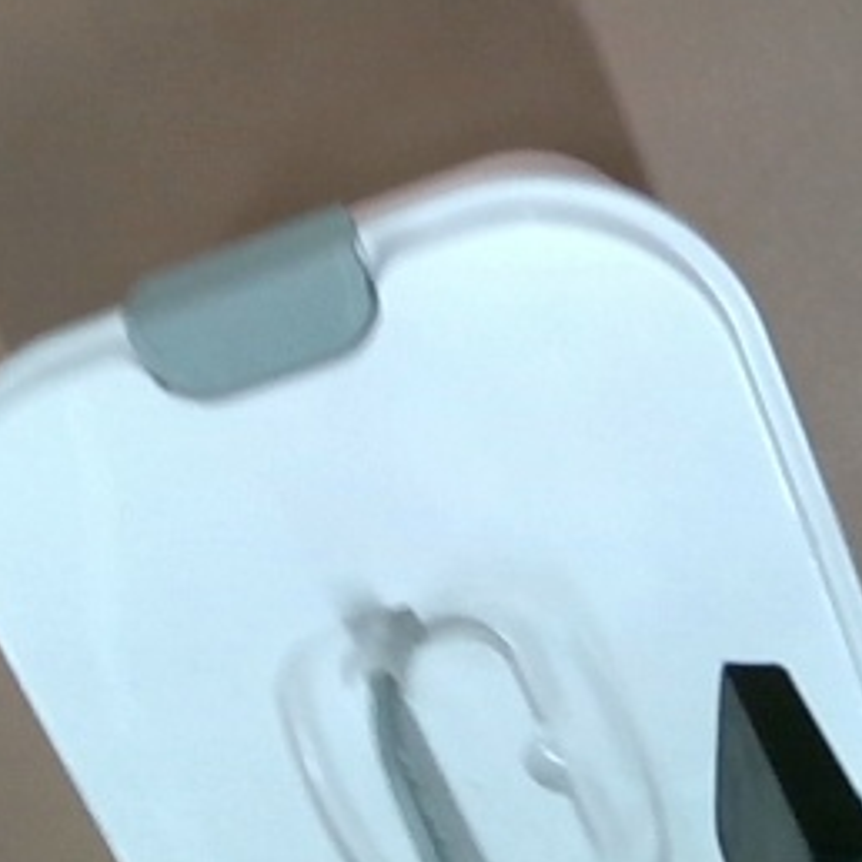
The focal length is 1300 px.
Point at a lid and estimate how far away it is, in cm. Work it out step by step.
Position in the image: (375, 546)
Endpoints: (78, 784), (820, 488)
Span in pixels = sqrt((820 - 78)**2 + (784 - 488)**2) = 799 px
Real span ~ 23.5 cm
Depth = focal length * real span / span in pixels = 1300 * 23.5 / 799 = 38.2 cm
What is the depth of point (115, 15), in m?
0.47
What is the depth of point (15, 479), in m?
0.36
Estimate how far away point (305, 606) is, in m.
0.36
